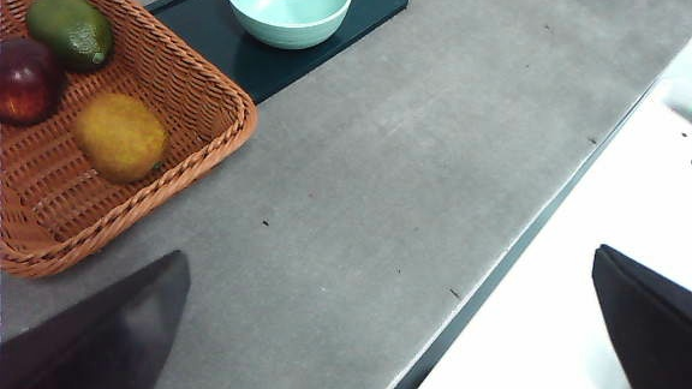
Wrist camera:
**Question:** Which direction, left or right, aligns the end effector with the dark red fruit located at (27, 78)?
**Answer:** left

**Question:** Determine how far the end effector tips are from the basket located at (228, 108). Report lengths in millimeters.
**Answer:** 333 mm

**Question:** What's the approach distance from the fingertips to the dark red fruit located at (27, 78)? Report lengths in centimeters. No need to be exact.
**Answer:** 29 cm

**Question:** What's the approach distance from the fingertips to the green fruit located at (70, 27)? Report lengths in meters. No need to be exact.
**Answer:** 0.34 m

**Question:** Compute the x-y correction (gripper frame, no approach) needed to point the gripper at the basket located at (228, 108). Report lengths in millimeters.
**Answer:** left by 130 mm and down by 62 mm

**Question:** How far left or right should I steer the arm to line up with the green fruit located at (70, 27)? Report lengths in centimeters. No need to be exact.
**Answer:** left by 26 cm

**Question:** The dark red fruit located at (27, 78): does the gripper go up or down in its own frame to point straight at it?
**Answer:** down

